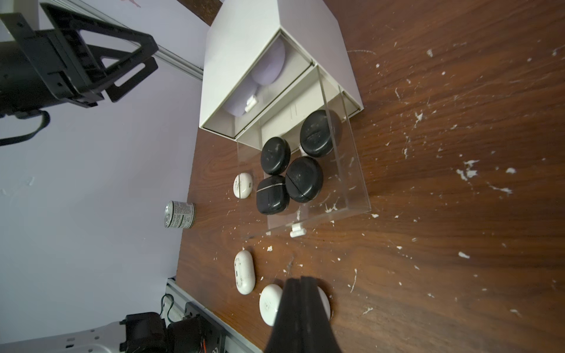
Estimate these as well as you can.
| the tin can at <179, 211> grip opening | 8.2 centimetres. |
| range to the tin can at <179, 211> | 57.6 centimetres. |
